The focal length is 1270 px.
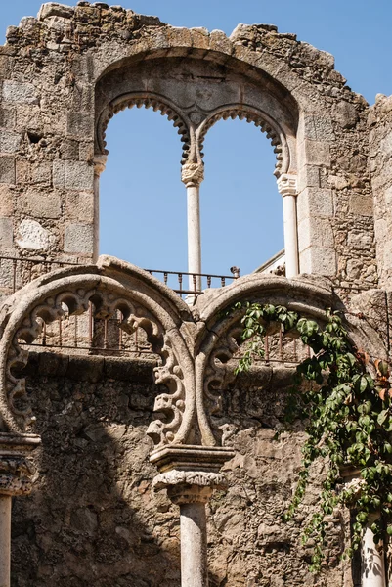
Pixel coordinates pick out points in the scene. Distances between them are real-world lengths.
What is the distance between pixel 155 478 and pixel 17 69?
5068 mm

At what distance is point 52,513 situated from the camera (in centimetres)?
1113

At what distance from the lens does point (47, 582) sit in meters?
10.9

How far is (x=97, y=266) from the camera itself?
992 cm

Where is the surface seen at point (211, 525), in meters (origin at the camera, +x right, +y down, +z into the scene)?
(0.14, 2.14, 11.70)

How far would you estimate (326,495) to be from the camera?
412 inches

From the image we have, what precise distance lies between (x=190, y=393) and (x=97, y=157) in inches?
159

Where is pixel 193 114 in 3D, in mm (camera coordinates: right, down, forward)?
(-32, -1918, 13648)

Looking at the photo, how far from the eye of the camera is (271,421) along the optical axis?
12141 mm

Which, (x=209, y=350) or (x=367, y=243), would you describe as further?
(x=367, y=243)

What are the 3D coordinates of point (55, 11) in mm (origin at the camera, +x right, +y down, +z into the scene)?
(-1460, -2925, 13164)

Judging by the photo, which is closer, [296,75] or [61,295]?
[61,295]

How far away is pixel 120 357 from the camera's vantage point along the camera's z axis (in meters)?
11.6

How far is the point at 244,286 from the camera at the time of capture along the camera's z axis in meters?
10.2

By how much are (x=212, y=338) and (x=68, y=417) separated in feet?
6.48

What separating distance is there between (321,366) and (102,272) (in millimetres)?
1888

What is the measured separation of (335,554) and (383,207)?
3819mm

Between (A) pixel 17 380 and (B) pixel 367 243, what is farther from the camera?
(B) pixel 367 243

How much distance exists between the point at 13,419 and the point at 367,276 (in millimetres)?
5420

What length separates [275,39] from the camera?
14.0m

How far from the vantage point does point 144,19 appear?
532 inches
